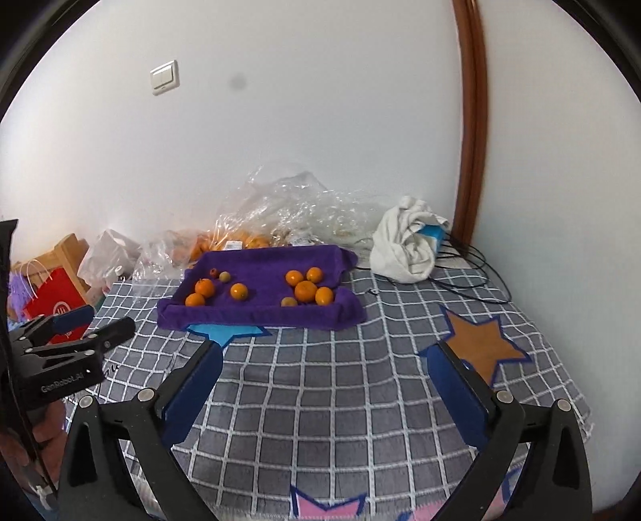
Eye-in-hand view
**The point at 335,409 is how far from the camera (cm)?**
27.0 cm.

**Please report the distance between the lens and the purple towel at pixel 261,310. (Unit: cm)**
39.3 cm.

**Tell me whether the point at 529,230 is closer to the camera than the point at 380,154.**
Yes.

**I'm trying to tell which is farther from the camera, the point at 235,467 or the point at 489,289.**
The point at 489,289.

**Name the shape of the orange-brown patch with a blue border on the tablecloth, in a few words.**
A five-pointed star

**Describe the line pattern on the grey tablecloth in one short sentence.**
It has a grid of white lines on a grey background.

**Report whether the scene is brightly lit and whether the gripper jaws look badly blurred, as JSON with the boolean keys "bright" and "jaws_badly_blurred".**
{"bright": true, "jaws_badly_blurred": false}

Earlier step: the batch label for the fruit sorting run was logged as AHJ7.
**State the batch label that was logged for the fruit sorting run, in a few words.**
Batch label AHJ7

